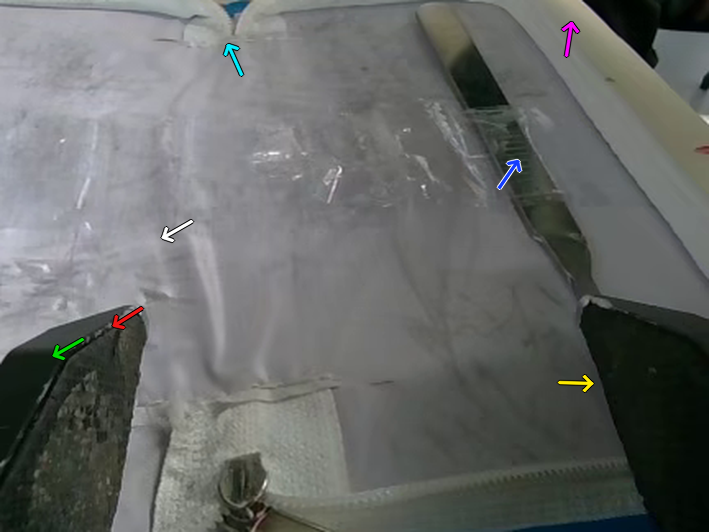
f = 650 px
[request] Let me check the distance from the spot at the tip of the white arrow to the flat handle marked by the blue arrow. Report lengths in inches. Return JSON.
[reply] {"answer_in": 2.9}
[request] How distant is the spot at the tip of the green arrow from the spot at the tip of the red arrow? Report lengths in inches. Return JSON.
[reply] {"answer_in": 0.7}
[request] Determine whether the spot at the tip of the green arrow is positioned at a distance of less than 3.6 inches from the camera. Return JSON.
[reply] {"answer": true}
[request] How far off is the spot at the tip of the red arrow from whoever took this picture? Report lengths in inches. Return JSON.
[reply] {"answer_in": 3.5}
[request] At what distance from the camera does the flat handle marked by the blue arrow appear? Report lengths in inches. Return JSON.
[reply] {"answer_in": 5.5}
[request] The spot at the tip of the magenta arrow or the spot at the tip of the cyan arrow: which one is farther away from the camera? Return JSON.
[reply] {"answer": "spot at the tip of the magenta arrow"}
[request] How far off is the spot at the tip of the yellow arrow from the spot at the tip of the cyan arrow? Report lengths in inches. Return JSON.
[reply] {"answer_in": 4.7}
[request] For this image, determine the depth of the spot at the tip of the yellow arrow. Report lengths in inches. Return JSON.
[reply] {"answer_in": 4.1}
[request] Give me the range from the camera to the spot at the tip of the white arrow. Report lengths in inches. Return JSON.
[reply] {"answer_in": 4.6}
